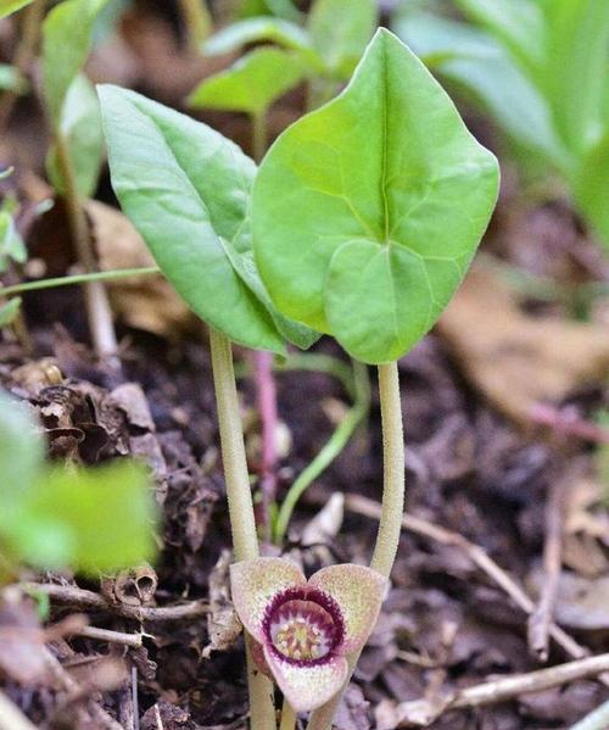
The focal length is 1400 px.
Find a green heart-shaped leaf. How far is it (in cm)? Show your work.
Position in the image: (373, 207)
Edges: (344, 346), (412, 54)
Apparent size = sqrt((412 - 344)^2 + (346 - 54)^2) = 300 px
True size: about 4.9 cm
Depth = focal length * true size / apparent size = 1400 * 4.9 / 300 = 22.9 cm
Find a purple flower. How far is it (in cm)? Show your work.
Position in the image: (306, 622)
Edges: (258, 558), (346, 678)
Apparent size = sqrt((346 - 258)^2 + (678 - 558)^2) = 149 px
True size: about 2.5 cm
Depth = focal length * true size / apparent size = 1400 * 2.5 / 149 = 23.5 cm
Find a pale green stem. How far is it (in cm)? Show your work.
Position in the image: (389, 508)
Edges: (327, 728), (396, 366)
Apparent size = sqrt((396 - 327)^2 + (728 - 366)^2) = 369 px
True size: about 6.2 cm
Depth = focal length * true size / apparent size = 1400 * 6.2 / 369 = 23.5 cm
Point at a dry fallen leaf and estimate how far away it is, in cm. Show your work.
Position in the image: (137, 290)
Edges: (89, 201), (176, 338)
Apparent size = sqrt((176 - 89)^2 + (338 - 201)^2) = 162 px
True size: about 4.0 cm
Depth = focal length * true size / apparent size = 1400 * 4.0 / 162 = 34.6 cm
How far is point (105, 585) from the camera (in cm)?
24.2
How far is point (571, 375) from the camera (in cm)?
40.2
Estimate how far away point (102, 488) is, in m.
0.187
